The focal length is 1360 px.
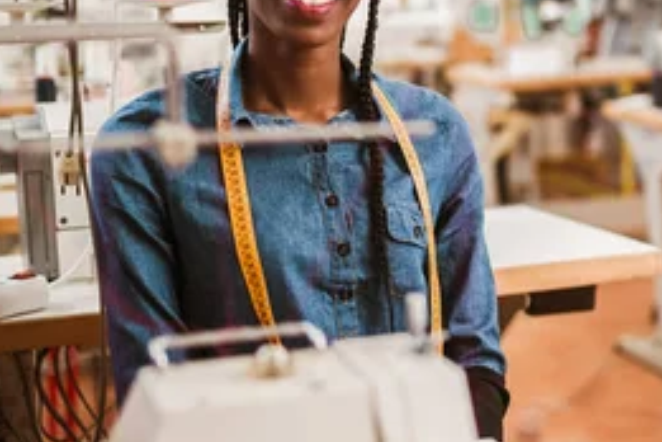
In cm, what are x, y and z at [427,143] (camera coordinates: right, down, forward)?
(12, -9, 163)

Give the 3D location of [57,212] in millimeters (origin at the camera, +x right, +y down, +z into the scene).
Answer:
(-442, -15, 2253)

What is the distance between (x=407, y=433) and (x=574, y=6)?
235 inches

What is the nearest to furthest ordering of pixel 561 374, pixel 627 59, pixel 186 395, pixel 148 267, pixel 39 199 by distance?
pixel 186 395
pixel 148 267
pixel 39 199
pixel 561 374
pixel 627 59

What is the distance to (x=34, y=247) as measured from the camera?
2.30 metres

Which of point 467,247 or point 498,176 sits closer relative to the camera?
point 467,247

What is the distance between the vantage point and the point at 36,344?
82.6 inches

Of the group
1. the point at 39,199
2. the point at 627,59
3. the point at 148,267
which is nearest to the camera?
the point at 148,267

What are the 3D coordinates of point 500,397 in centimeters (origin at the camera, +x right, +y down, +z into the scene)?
(21, 21, 163)

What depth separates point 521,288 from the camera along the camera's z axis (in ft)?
7.86

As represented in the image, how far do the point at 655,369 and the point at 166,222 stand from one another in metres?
2.81

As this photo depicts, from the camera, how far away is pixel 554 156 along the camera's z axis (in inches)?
272

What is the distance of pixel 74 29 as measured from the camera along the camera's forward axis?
952 mm

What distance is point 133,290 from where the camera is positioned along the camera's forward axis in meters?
1.50

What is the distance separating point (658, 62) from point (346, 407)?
140 inches

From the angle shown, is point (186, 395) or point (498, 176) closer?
point (186, 395)

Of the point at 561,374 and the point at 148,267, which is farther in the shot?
the point at 561,374

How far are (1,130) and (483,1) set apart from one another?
4309mm

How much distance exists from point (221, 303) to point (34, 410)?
0.92m

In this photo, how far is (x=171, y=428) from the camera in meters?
0.85

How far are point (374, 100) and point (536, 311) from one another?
3.15 feet

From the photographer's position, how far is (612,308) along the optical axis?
15.6 feet

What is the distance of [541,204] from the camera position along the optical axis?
6.11 metres
